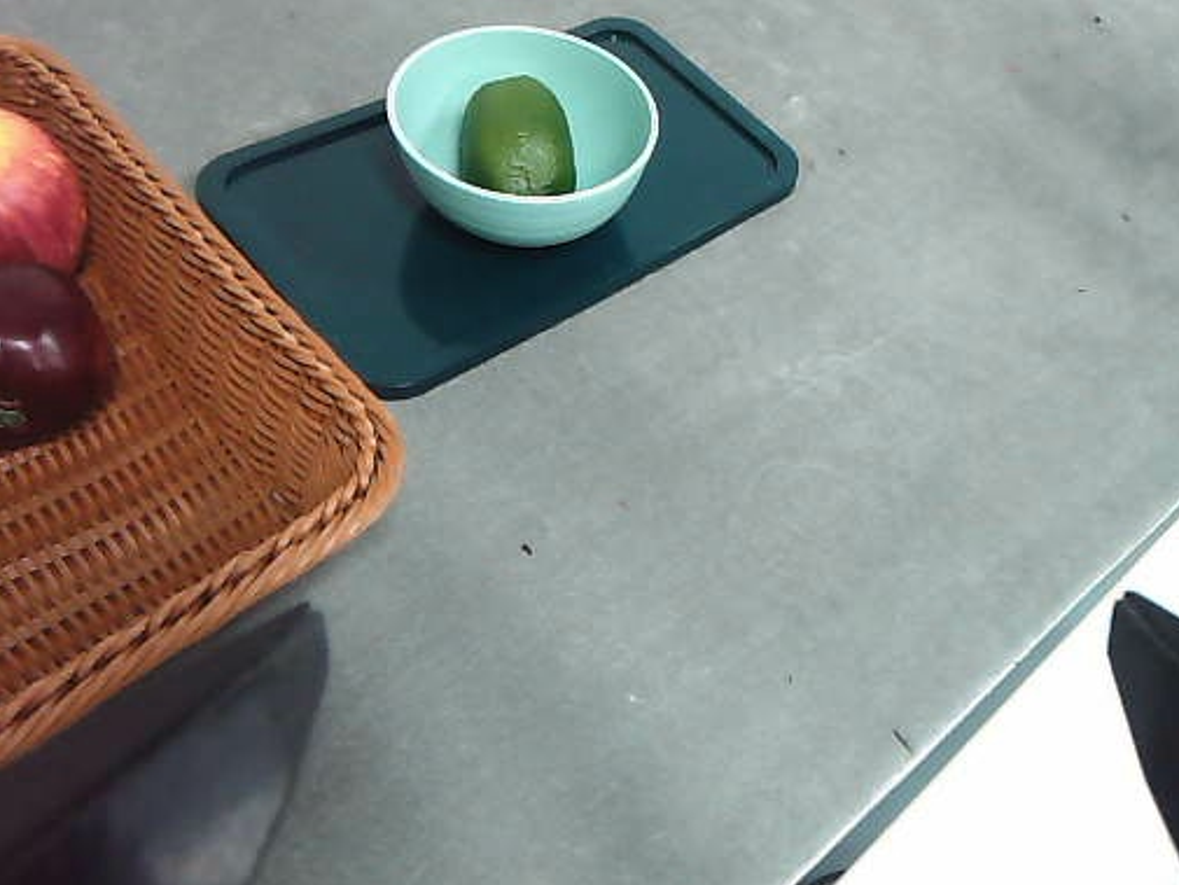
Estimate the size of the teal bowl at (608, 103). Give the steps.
Actual span: about 12.1 cm
Edge pixels: (398, 71), (631, 188)
Span in the image = sqrt((631 - 398)^2 + (188 - 71)^2) = 261 px
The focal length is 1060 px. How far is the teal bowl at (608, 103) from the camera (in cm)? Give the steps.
Depth = focal length * actual span / span in the image = 1060 * 12.1 / 261 = 49.1 cm
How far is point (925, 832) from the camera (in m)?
0.375
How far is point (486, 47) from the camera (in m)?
0.514
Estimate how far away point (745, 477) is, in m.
0.449
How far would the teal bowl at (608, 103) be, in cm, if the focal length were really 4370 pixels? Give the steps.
Depth = focal length * actual span / span in the image = 4370 * 12.1 / 261 = 202.6 cm
